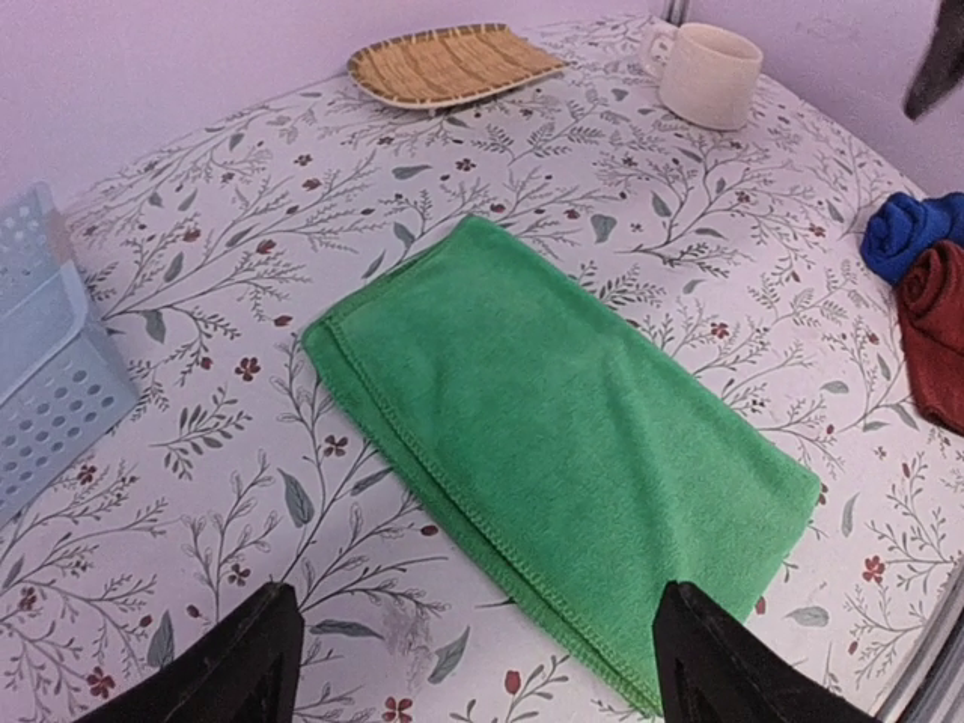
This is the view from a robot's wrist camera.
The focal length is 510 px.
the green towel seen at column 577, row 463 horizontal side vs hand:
Right.
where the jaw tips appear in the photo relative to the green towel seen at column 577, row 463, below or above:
Below.
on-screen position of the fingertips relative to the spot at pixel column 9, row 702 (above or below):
Above.
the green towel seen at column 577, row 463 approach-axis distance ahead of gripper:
13.8 centimetres.
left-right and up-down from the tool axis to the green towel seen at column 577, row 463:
Right: 4.9 centimetres, then down: 6.8 centimetres.
